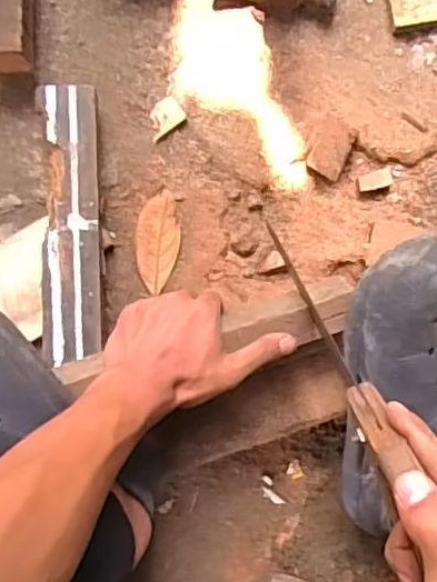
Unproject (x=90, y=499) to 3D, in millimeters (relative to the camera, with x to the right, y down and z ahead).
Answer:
(-70, 115, 369)

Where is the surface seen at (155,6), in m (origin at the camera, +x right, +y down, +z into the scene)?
(-0.063, -0.293, 0.713)

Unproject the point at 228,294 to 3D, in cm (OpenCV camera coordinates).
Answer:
(1.1, 0.4, 69.9)

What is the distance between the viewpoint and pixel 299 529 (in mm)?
661

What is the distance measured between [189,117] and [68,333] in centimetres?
25.1

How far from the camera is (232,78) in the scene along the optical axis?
69.7cm

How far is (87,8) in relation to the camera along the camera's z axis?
72.1 centimetres

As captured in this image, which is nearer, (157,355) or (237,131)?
(157,355)

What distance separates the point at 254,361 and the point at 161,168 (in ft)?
0.88

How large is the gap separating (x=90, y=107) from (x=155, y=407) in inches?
13.13

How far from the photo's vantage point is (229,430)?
0.59m

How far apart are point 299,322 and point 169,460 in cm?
16.7

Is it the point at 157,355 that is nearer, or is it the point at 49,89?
the point at 157,355

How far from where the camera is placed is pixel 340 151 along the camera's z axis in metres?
0.67

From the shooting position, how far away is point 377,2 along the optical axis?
0.69m

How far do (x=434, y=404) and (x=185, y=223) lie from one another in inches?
12.83

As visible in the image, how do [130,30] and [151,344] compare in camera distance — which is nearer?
[151,344]

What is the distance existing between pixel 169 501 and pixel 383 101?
1.540 ft

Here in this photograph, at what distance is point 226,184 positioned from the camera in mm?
694

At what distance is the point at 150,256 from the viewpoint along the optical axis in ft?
2.28

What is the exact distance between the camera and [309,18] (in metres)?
0.70
